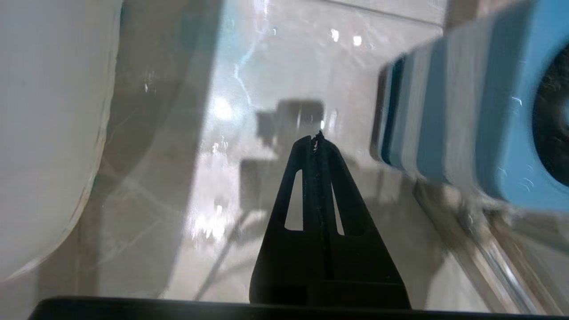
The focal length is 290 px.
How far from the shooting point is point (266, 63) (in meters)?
0.257

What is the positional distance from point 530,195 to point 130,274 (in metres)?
0.302

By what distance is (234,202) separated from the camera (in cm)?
26.7

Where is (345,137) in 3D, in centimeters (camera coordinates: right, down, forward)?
(6.0, -2.2, 28.3)

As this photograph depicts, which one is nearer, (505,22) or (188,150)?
(505,22)

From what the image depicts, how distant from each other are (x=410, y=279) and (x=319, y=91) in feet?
0.716

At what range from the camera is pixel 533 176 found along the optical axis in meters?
0.132

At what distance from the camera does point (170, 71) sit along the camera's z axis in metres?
0.245

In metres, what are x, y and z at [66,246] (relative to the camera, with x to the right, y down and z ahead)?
(-0.195, 0.078, 0.253)

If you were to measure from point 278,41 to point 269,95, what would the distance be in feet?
0.160

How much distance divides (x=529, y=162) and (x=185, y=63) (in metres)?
0.245

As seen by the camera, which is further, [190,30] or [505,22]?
[190,30]

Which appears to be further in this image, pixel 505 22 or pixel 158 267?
pixel 158 267

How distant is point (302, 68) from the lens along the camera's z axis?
26.4 centimetres

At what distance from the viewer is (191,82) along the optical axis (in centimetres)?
24.8

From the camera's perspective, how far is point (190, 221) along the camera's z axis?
10.31 inches

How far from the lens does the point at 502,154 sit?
0.133m

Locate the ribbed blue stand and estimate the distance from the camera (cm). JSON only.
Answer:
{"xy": [462, 111], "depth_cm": 16.2}
